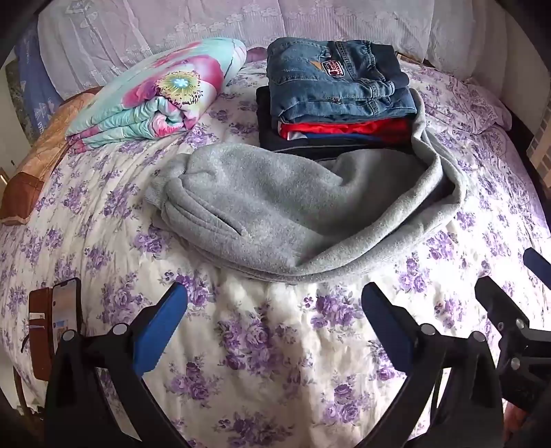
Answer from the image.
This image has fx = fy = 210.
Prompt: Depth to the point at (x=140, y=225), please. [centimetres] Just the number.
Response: 23.0

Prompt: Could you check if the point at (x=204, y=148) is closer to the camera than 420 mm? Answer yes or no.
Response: Yes.

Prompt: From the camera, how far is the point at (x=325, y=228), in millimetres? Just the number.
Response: 204

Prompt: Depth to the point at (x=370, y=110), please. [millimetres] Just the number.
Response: 246

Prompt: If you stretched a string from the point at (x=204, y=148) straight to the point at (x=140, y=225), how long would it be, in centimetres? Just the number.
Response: 12.7

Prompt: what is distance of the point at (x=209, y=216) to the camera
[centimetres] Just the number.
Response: 18.3

